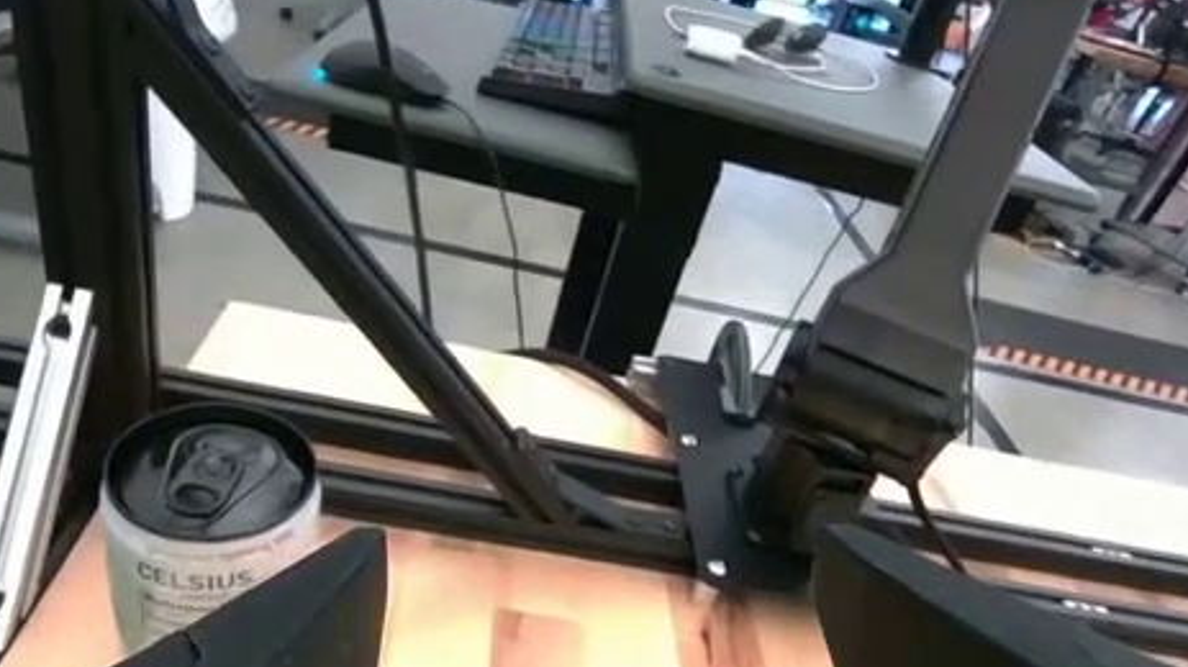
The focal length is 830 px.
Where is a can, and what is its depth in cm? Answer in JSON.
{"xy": [211, 486], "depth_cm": 22.0}
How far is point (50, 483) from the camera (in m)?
0.349
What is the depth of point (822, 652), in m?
0.428
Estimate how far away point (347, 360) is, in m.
0.538
